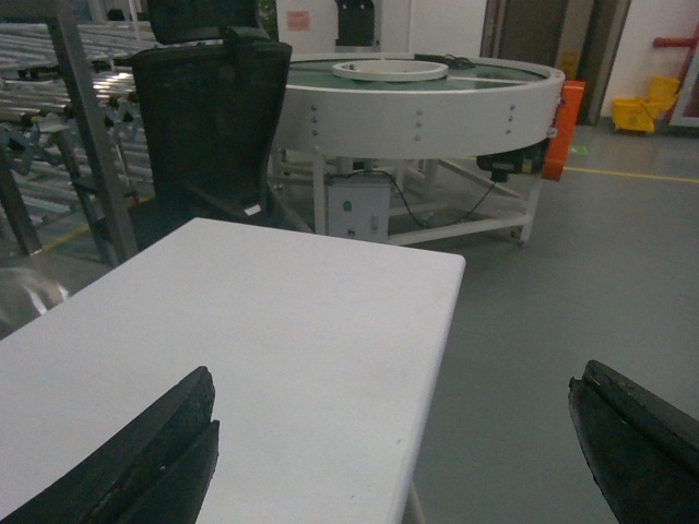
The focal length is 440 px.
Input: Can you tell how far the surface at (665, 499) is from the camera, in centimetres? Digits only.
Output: 7.7
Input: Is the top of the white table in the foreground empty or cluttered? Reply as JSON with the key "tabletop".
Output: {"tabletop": "empty"}
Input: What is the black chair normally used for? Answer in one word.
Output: Sitting
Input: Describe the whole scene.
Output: This looks like an industrial workspace with a grey floor and a white table in the foreground, with two dark gripper fingers at the bottom of the view. Behind the table are a black chair, a metal frame with rollers on the left, and a large round white machine with a green top. A yellow object stands near the wall in the back right.
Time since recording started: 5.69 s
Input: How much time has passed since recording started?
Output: 5.69 seconds have passed since recording started.
